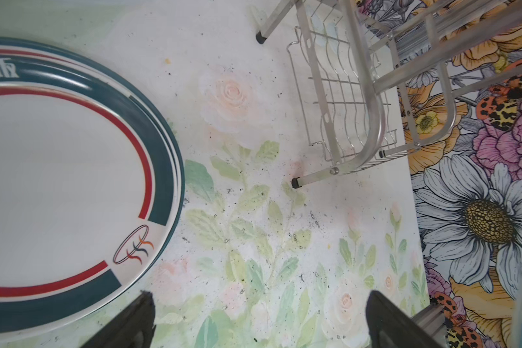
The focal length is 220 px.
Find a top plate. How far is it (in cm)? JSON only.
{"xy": [73, 176], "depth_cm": 18.5}
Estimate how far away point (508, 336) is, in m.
0.511
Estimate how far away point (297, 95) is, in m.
0.386
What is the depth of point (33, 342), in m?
0.164
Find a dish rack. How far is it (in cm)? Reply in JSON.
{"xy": [361, 65], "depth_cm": 23.1}
